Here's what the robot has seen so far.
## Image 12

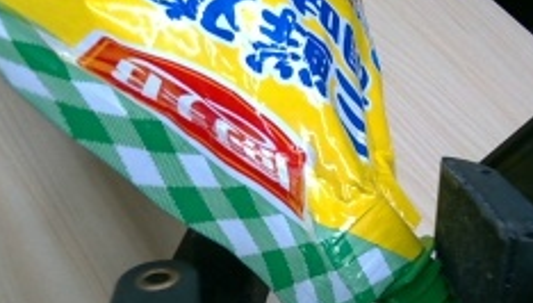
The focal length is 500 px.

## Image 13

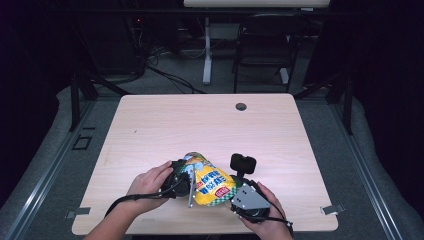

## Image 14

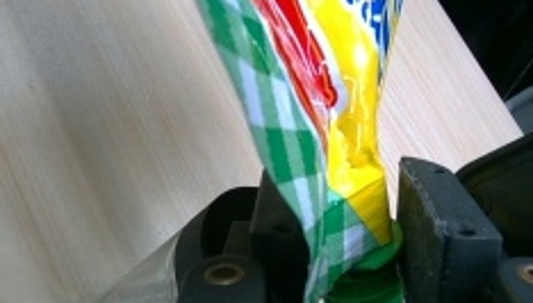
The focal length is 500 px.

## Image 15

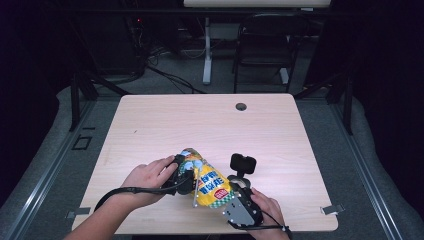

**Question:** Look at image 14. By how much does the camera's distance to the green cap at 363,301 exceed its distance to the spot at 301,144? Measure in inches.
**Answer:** ~1.1 in

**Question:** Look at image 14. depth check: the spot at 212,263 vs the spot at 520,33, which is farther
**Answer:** the spot at 520,33

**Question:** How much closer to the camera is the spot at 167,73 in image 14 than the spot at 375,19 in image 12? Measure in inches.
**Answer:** 6.7 in

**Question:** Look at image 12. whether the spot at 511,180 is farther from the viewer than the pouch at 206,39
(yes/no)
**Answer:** yes

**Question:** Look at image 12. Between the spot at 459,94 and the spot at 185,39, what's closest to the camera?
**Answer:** the spot at 185,39

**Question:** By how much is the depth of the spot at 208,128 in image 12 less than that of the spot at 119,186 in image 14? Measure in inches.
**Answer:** 4.9 in

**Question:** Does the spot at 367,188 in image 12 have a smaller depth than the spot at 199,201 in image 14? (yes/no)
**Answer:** yes

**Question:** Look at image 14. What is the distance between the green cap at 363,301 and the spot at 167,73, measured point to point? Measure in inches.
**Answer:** ~7.1 in

